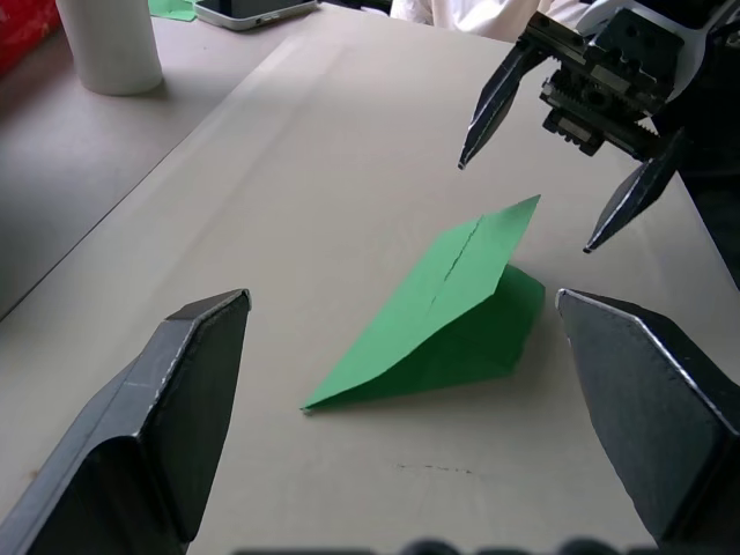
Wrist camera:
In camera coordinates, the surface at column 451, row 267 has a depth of 25.4 cm.
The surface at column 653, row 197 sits 21.1 cm from the camera.
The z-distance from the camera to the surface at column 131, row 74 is 35.6 cm.
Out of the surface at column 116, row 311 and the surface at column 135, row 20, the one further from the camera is the surface at column 135, row 20.
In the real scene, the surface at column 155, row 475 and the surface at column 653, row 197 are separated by 23.0 cm, point to point.
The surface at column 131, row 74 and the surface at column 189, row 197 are 14.7 cm apart.
